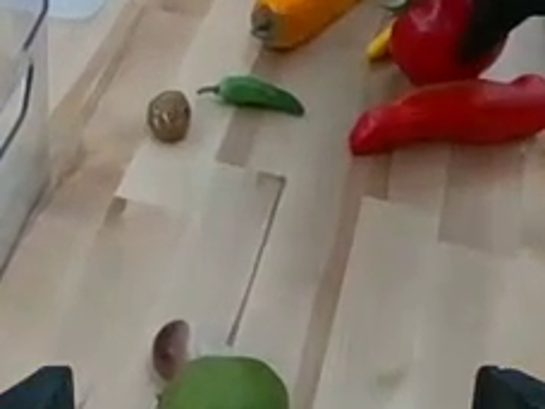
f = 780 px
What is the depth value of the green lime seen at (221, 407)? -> 30.2 cm
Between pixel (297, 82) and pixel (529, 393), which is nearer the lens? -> pixel (529, 393)
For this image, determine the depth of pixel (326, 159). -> 45.7 cm
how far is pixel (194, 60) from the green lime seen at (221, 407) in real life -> 26.8 cm
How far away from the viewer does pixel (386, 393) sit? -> 35.8 cm
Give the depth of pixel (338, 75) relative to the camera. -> 50.8 cm
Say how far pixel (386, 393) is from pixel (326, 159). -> 15.2 cm
